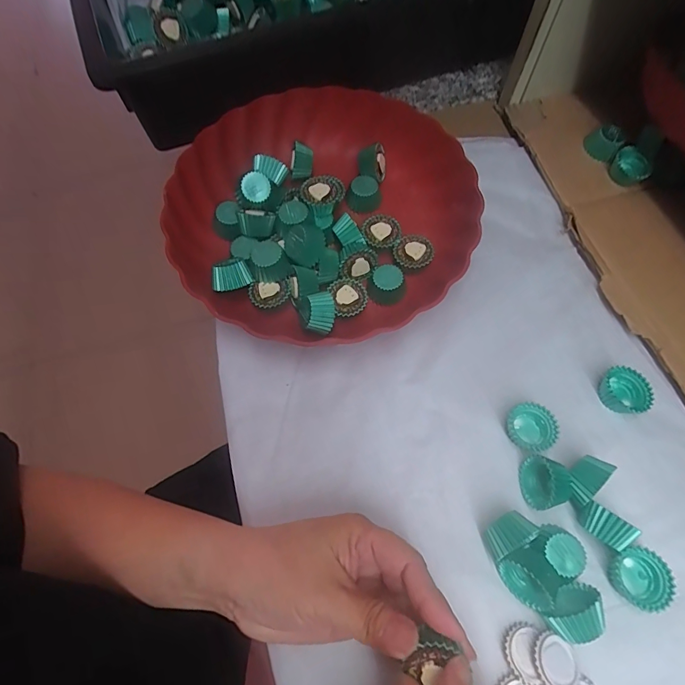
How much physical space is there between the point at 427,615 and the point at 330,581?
5.0cm

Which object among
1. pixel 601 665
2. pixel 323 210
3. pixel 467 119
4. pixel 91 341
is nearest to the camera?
pixel 601 665

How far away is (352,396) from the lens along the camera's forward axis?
30.7 centimetres

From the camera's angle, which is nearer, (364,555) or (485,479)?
(364,555)

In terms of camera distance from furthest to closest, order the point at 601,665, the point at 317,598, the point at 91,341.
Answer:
the point at 91,341, the point at 601,665, the point at 317,598

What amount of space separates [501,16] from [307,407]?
0.41 m

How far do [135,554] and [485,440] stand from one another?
0.773ft

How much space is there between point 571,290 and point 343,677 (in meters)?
0.32

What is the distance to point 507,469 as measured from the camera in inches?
11.43

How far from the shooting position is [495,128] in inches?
16.71

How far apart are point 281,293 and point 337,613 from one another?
0.710 ft

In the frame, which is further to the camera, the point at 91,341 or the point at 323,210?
the point at 91,341

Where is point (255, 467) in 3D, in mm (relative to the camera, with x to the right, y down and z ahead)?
(-61, 88, 296)

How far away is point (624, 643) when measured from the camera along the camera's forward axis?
0.809 ft

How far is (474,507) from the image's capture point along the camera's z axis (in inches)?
10.99

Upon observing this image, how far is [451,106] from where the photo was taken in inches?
17.35

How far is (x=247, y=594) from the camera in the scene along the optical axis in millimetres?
222

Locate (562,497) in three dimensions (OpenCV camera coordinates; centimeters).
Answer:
(13.9, 9.7, 26.5)

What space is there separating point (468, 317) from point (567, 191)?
157mm

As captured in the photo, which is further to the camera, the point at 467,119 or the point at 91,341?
the point at 91,341

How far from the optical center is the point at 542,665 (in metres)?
0.23

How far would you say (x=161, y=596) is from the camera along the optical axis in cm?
24.7

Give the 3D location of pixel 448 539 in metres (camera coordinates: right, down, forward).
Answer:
(0.068, 0.126, 0.270)
